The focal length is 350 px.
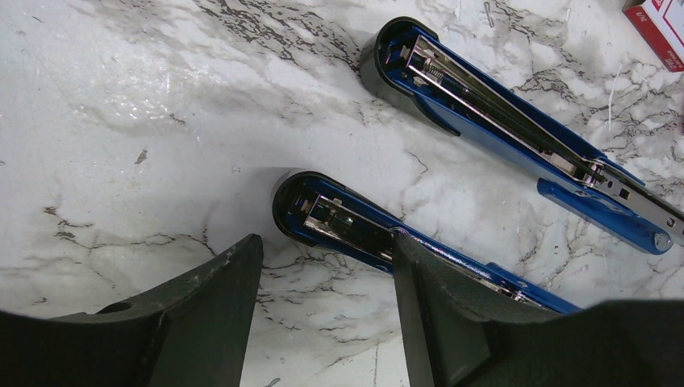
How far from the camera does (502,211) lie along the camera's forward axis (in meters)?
0.204

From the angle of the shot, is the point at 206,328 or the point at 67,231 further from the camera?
the point at 67,231

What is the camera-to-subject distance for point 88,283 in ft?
0.439

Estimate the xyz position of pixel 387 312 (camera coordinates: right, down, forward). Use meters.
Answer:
(0.023, 0.062, 0.189)

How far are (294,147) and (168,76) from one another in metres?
0.055

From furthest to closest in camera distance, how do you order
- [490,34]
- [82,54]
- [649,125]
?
[649,125]
[490,34]
[82,54]

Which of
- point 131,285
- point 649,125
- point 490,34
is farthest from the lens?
point 649,125

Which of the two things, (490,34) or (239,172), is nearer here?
(239,172)

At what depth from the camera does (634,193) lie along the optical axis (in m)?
0.205

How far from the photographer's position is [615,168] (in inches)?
7.60

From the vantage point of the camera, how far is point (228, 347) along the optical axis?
0.336 ft

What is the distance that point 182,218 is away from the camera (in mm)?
142

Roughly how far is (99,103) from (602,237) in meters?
0.302

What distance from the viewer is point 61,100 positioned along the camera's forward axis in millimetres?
119

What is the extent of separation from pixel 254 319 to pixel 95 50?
0.124m

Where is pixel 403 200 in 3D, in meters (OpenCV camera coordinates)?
(0.030, 0.002, 0.178)

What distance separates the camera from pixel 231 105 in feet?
0.457

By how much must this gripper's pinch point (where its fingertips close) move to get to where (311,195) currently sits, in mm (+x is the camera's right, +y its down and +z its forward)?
(-6, -20, -8)

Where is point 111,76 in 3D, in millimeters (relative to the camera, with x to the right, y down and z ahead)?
(-83, -43, 123)

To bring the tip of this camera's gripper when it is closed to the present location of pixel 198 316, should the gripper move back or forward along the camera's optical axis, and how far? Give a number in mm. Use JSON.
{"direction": "back", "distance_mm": 69}

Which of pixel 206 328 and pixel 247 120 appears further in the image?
pixel 247 120

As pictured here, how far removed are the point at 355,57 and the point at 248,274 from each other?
102 millimetres

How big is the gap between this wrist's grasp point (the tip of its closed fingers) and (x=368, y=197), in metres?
0.033

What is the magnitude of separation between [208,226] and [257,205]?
0.022 m

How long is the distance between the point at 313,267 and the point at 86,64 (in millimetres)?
119

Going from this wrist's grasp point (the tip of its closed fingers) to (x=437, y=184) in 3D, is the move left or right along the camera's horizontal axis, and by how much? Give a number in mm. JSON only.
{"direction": "right", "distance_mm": 56}

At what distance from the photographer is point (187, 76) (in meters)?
0.132
